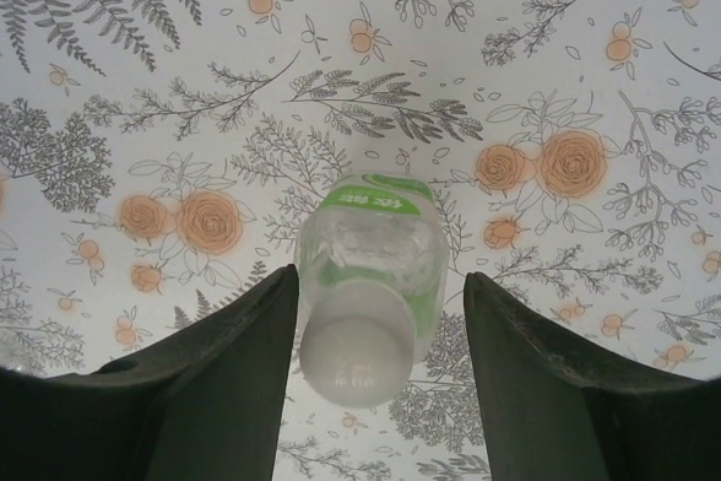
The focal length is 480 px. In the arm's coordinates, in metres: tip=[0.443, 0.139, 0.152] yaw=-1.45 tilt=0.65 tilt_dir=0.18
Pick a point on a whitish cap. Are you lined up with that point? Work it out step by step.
Whitish cap: at (354, 349)
Where the gripper would land if lowered vertically: (380, 279)
Gap right in the image ~ -0.006 m
Gap up in the image ~ -0.013 m
Image right, in the arm's axes = (cos(yaw), sin(yaw)) = (cos(-1.45), sin(-1.45)) = (0.121, -0.993)
Image up, in the arm's axes = (-sin(yaw), cos(yaw)) = (0.993, 0.121)
Move = gap right * image right + gap up * image up = -0.006 * (0.121, -0.993) + (-0.013) * (0.993, 0.121) = (-0.014, 0.004) m
Goal = tip + move = (0.443, 0.139) + (-0.014, 0.004) = (0.429, 0.143) m
Distance to move = sqrt((-0.014)**2 + 0.004**2) = 0.015 m
Lined up (within 0.02 m)? 0.015 < 0.02, so yes
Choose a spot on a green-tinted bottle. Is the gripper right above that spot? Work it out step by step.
Green-tinted bottle: at (364, 252)
Where the gripper would land if lowered vertically: (380, 279)
Gap right in the image ~ -0.005 m
Gap up in the image ~ 0.007 m
Image right, in the arm's axes = (cos(yaw), sin(yaw)) = (cos(-1.45), sin(-1.45)) = (0.121, -0.993)
Image up, in the arm's axes = (-sin(yaw), cos(yaw)) = (0.993, 0.121)
Move = gap right * image right + gap up * image up = -0.005 * (0.121, -0.993) + 0.007 * (0.993, 0.121) = (0.006, 0.006) m
Goal = tip + move = (0.443, 0.139) + (0.006, 0.006) = (0.449, 0.145) m
Distance to move = sqrt(0.006**2 + 0.006**2) = 0.008 m
Lined up (within 0.02 m)? 0.008 < 0.02, so yes
